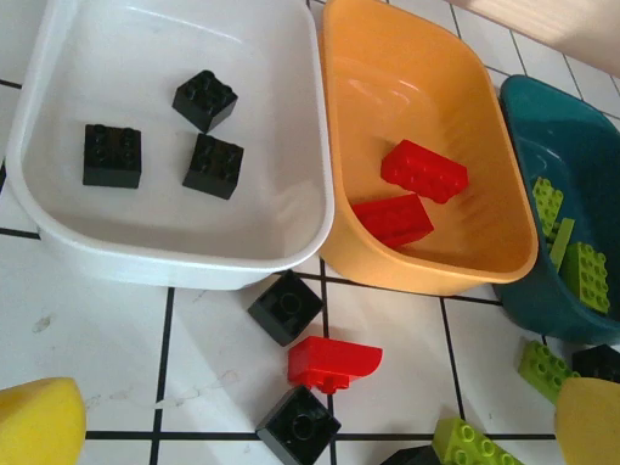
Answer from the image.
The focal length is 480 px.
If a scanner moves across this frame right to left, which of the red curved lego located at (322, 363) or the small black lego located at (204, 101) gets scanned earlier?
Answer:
the red curved lego
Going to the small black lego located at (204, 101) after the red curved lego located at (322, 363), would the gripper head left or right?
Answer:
left
